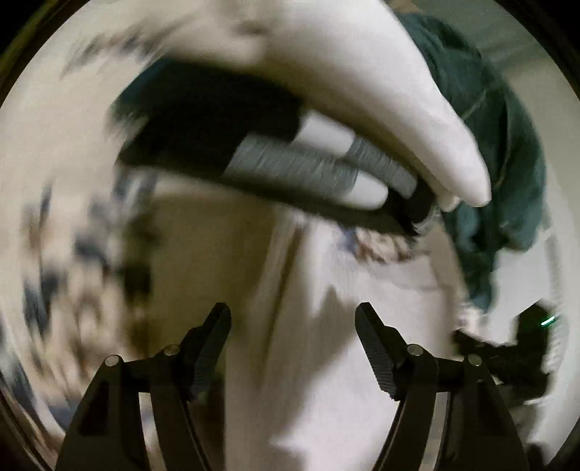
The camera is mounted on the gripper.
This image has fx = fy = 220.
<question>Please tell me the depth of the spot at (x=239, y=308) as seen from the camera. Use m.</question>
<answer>0.128</answer>
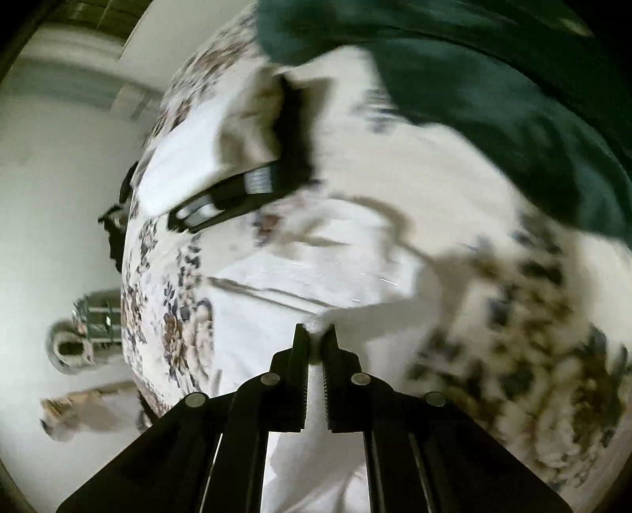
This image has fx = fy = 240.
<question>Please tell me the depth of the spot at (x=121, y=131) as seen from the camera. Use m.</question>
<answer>1.313</answer>
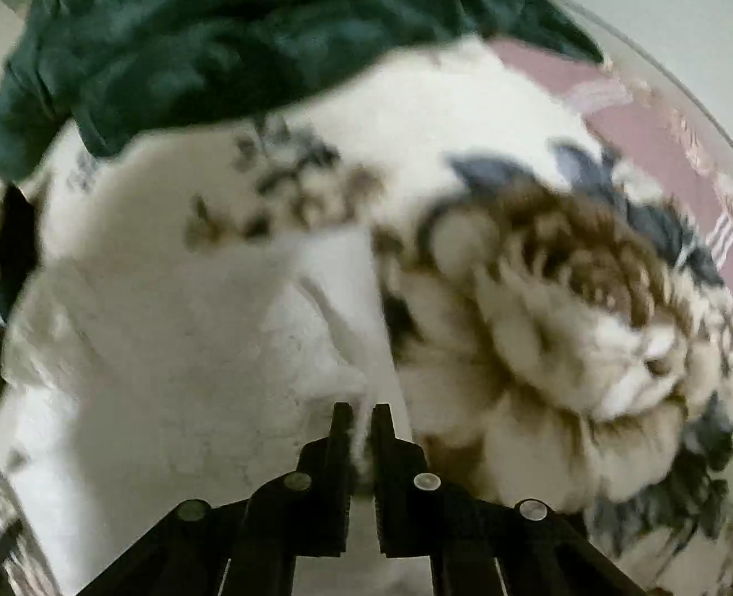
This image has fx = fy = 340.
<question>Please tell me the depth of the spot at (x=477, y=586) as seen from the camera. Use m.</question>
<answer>0.036</answer>
